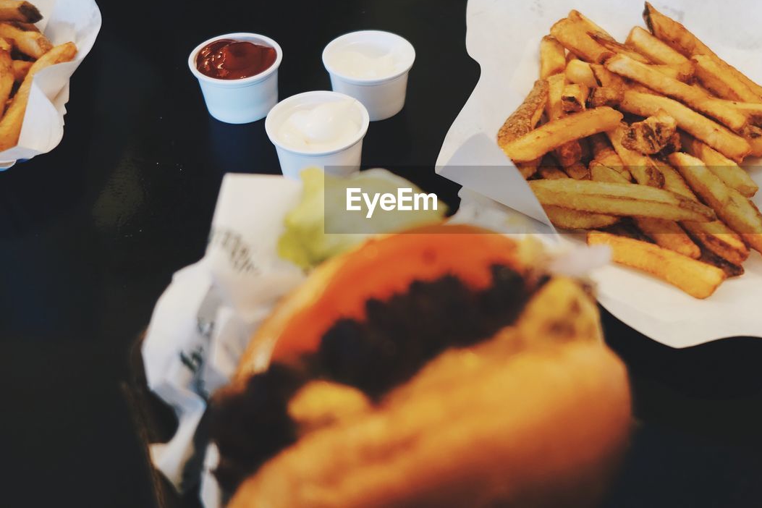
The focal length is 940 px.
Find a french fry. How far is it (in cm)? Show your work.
Position in the image: (619, 198)
Opposite edges: (528, 184), (713, 213)
Apparent size = √((713 - 528)² + (213 - 184)²) = 187 px
Actual size ≈ 8.1 cm
Depth = focal length · actual size / apparent size = 940 · 8.1 / 187 = 40.7 cm
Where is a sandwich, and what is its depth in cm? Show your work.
Position in the image: (426, 384)
Opposite edges: (211, 406), (622, 365)
Apparent size = √((622 - 211)² + (406 - 365)²) = 413 px
Actual size ≈ 11.4 cm
Depth = focal length · actual size / apparent size = 940 · 11.4 / 413 = 25.9 cm
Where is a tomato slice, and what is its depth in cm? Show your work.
Position in the image: (396, 276)
Opposite edges: (273, 349), (505, 236)
Apparent size = √((505 - 273)² + (349 - 236)²) = 258 px
Actual size ≈ 7.4 cm
Depth = focal length · actual size / apparent size = 940 · 7.4 / 258 = 27.0 cm
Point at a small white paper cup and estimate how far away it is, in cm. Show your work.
Position in the image: (311, 157)
Opposite edges: (264, 125), (362, 145)
Apparent size = √((362 - 264)² + (145 - 125)²) = 100 px
Actual size ≈ 4.6 cm
Depth = focal length · actual size / apparent size = 940 · 4.6 / 100 = 43.2 cm
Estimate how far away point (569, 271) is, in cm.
28.0
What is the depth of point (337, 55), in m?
0.491
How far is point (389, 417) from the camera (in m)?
0.251
